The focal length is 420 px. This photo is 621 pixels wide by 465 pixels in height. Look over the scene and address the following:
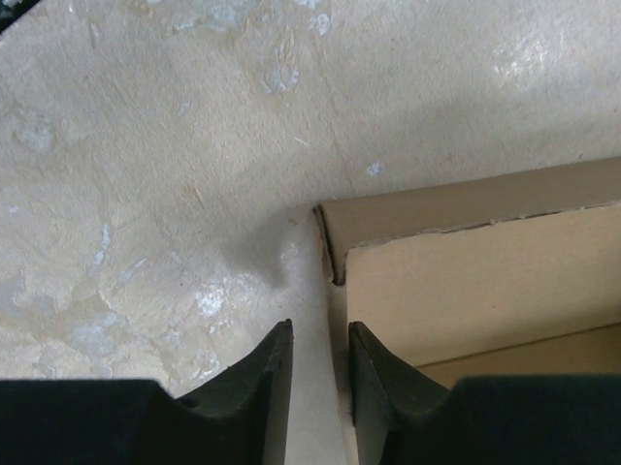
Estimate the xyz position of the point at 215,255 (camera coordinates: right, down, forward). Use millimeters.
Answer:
(-35, 8, 157)

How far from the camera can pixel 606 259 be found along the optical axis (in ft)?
0.588

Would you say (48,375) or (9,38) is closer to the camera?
(9,38)

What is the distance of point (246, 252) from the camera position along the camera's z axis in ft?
0.521

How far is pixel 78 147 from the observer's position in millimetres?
134

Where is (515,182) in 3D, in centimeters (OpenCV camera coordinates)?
(7.6, -1.9, 15.3)

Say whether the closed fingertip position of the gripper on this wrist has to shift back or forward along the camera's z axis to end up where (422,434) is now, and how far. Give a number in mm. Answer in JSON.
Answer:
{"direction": "back", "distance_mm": 101}

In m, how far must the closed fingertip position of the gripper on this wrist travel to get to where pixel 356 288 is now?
0.026

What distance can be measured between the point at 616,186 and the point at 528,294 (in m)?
0.060

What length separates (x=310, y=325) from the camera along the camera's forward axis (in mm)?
178

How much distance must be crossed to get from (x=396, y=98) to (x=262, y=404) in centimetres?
10.8

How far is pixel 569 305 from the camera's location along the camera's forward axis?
0.188m

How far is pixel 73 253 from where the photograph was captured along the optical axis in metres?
0.149

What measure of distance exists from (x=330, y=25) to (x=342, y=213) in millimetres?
59

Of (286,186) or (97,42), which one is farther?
(286,186)

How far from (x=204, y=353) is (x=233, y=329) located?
17 millimetres

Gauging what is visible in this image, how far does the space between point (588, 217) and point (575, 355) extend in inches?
2.61

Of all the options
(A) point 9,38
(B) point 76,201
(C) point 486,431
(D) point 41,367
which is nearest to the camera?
(C) point 486,431

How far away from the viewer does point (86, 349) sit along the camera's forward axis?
167 mm

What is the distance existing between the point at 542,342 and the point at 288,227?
136 mm

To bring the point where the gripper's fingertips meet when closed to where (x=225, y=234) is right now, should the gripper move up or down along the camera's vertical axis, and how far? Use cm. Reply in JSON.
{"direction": "up", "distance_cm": 2.7}

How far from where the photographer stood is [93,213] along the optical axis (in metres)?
0.144

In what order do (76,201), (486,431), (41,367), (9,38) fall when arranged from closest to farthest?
1. (486,431)
2. (9,38)
3. (76,201)
4. (41,367)

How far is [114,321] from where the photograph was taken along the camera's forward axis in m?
0.163

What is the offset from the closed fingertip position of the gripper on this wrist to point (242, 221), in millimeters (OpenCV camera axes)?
(-28, -32, 5)

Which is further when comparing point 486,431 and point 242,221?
point 242,221

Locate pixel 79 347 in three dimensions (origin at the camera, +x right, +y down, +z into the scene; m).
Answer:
(-0.090, 0.045, 0.166)
